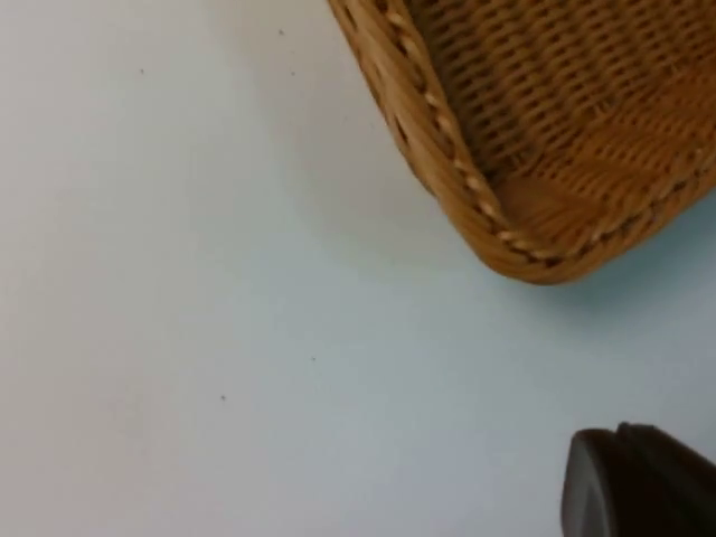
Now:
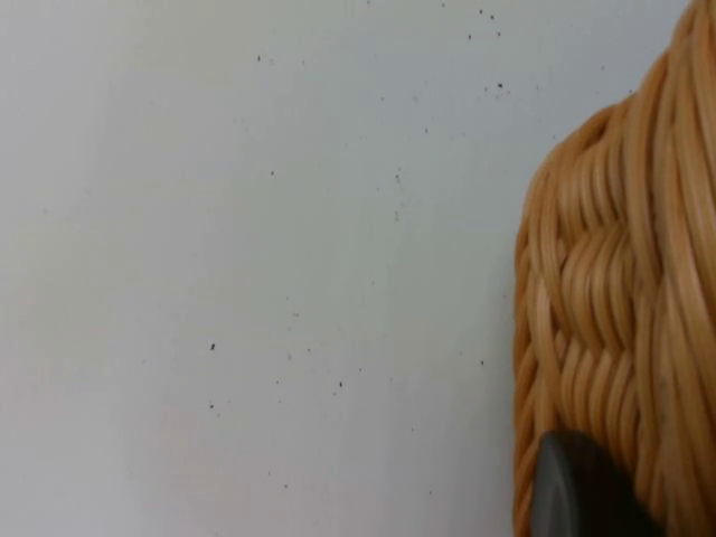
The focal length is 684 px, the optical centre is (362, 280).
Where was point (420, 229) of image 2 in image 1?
out of view
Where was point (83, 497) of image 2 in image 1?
[245, 144]
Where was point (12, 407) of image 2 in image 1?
[188, 92]
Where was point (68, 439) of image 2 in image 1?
[226, 109]
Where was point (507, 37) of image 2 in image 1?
out of view
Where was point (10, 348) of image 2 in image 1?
[176, 56]
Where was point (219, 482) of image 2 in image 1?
[326, 131]
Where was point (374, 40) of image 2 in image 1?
out of view
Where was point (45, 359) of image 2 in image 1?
[197, 61]
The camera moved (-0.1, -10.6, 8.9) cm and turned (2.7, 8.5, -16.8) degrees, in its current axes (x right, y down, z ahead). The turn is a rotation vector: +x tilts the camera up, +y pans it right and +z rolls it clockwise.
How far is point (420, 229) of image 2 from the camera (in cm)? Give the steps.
In image 1: out of view, so can't triangulate
Depth ≈ 20.5 cm
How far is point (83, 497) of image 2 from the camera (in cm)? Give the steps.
In image 1: (245, 144)
Lens distortion: small
Corrected for the turn = (245, 144) rotated by (-2.7, -8.5, 16.8) degrees = (182, 129)
Disparity in y = 129 - 497 = -368 px
Pixels from centre = 129 - 280 = -151 px
Depth = (focal length · move down - pixels from centre · move ahead) / disparity = (684 · (-10.6) - (-151) · 8.9) / (-368) = (-7250.4 - (-1343.9)) / (-368) = -5906.5 / (-368) = 16.1 cm
